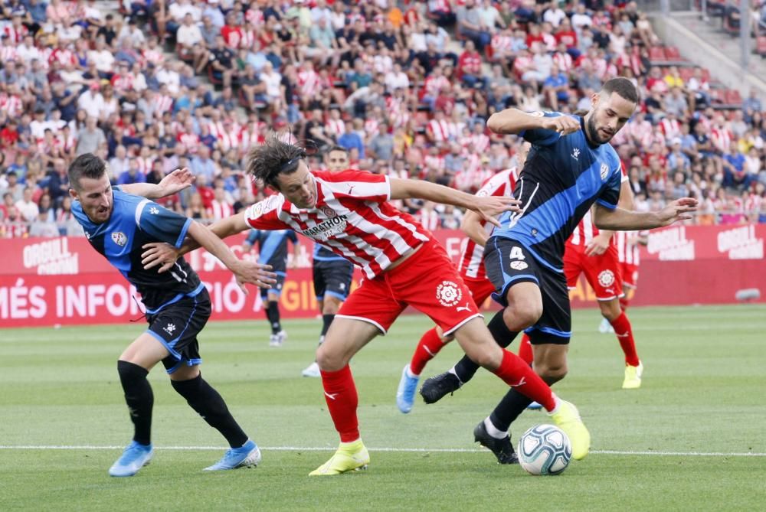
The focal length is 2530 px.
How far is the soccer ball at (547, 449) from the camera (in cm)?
1469.5
